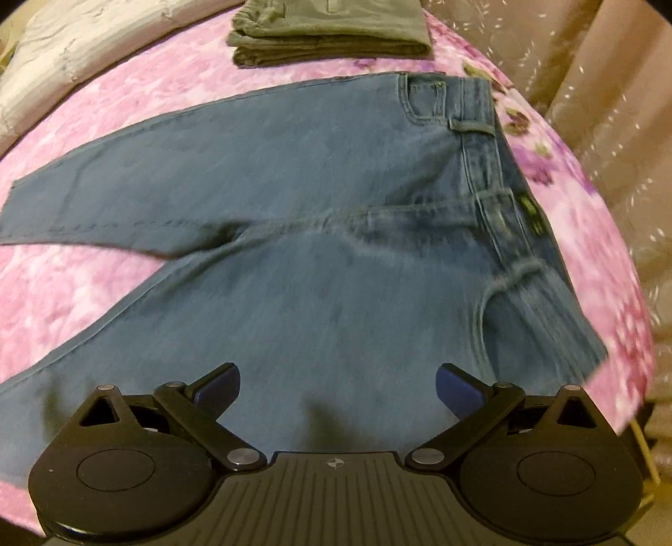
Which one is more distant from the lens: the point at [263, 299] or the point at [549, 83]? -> The point at [549, 83].
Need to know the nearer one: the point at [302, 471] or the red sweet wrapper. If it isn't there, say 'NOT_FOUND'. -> NOT_FOUND
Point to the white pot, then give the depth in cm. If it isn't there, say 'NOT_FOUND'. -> NOT_FOUND
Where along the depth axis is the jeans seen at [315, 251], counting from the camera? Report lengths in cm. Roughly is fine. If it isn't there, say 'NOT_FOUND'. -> Roughly 25 cm.
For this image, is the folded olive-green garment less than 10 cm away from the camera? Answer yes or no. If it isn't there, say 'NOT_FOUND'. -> No.
